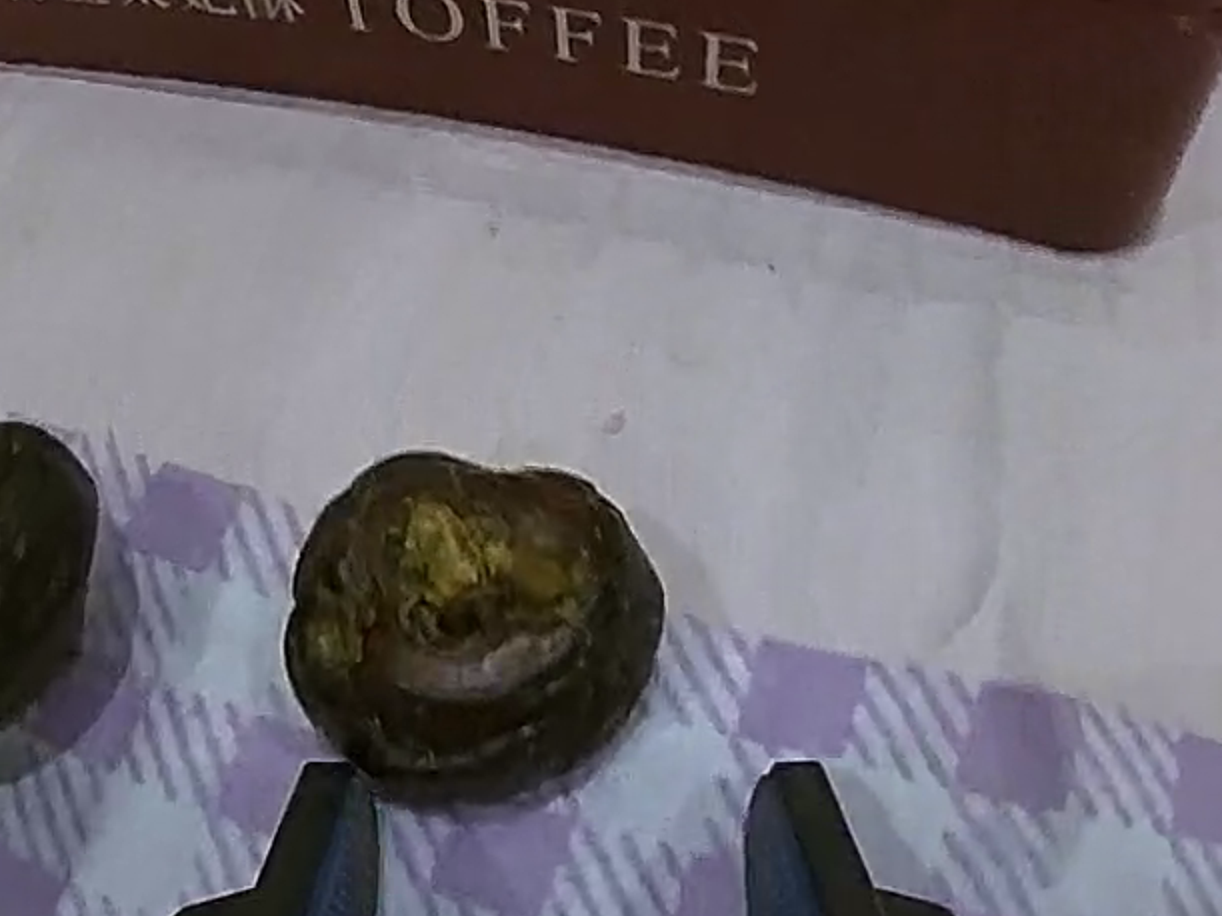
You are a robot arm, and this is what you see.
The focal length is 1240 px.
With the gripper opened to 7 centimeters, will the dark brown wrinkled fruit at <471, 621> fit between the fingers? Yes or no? Yes.
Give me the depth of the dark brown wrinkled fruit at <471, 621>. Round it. Approx. 12 centimeters.
